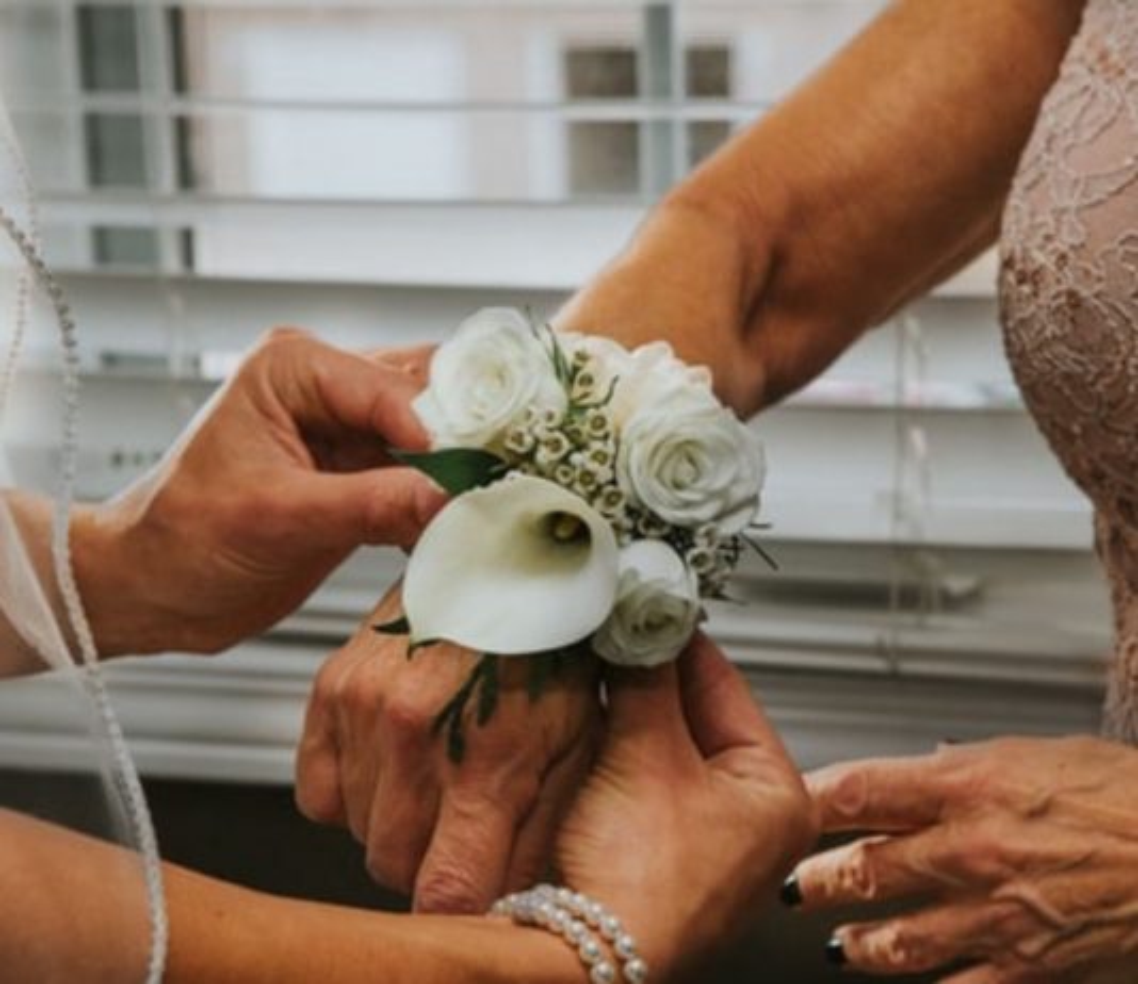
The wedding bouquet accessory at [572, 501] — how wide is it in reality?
4.3 in
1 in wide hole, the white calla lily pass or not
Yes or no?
no
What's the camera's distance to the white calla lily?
37.5 in
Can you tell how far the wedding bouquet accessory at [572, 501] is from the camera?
37.1 in
